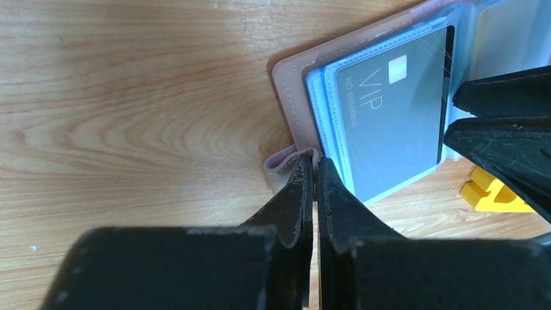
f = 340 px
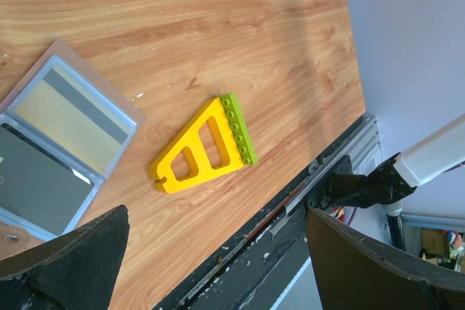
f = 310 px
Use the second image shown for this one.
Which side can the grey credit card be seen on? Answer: Left
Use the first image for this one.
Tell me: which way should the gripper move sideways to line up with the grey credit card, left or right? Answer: Right
